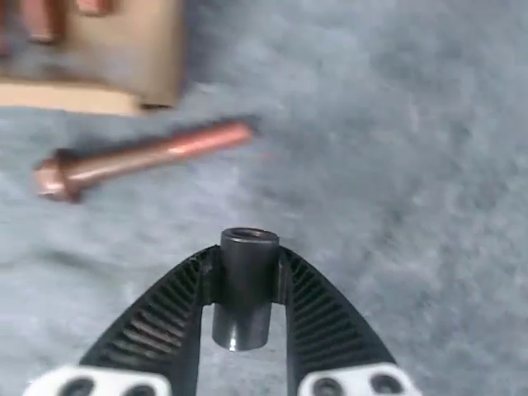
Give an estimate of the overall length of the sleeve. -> Roughly 3.9 centimetres
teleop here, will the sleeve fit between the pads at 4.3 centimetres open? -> Yep
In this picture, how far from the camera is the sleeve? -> Roughly 11.6 centimetres
